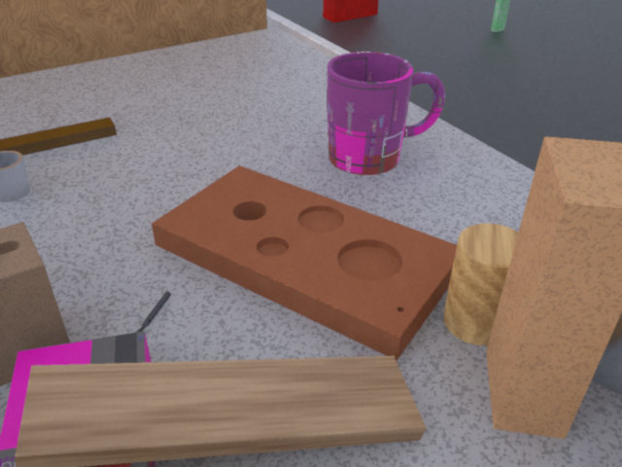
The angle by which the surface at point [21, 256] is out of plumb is 90°.
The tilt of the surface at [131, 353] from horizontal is 0°.
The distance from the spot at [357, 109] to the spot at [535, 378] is 0.27 m.
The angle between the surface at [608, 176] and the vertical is 90°.
